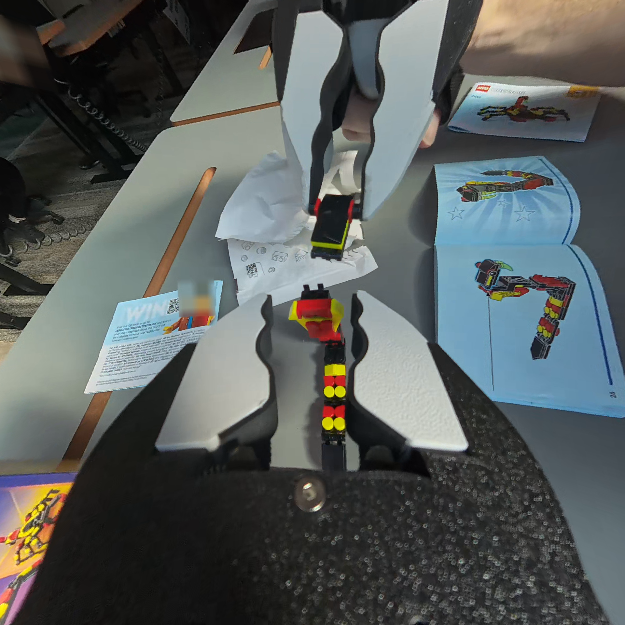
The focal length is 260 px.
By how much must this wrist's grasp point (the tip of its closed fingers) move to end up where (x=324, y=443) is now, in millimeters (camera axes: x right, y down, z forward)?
(9, 97, 33)

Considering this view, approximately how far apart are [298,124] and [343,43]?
0.04 m

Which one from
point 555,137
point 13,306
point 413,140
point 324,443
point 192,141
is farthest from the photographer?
point 13,306

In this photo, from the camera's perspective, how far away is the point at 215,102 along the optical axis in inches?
20.25

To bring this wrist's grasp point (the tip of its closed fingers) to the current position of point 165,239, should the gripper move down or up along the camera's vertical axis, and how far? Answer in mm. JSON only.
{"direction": "up", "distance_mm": 87}

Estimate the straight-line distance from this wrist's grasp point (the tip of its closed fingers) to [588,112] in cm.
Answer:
38.7

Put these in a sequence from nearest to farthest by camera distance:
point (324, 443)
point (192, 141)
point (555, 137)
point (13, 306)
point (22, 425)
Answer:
point (324, 443) < point (22, 425) < point (555, 137) < point (192, 141) < point (13, 306)

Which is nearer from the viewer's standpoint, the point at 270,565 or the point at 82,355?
the point at 270,565

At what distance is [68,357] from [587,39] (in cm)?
53.5

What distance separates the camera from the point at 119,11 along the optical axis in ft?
5.20

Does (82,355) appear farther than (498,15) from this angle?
Yes

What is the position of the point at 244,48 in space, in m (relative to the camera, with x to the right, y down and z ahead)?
(-0.160, -0.627, 0.622)

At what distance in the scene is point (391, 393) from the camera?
0.242 feet

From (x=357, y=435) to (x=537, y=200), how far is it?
0.26 m

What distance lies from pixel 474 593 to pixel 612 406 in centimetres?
19.6

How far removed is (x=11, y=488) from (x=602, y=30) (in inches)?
17.62

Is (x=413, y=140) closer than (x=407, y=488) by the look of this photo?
No

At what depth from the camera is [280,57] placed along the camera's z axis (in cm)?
13.2

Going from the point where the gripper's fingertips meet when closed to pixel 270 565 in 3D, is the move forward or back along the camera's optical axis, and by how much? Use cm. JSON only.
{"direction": "back", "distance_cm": 10.3}

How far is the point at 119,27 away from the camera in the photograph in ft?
5.89

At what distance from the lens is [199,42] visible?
308.1cm

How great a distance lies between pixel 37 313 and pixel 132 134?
2.80 metres

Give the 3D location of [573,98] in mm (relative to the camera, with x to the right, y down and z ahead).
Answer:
(295, -242, 297)

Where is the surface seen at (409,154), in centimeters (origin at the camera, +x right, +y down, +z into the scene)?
(4.6, -7.5, 12.3)

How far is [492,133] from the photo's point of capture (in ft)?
0.99

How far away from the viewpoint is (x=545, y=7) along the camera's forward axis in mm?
183

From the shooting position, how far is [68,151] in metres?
2.50
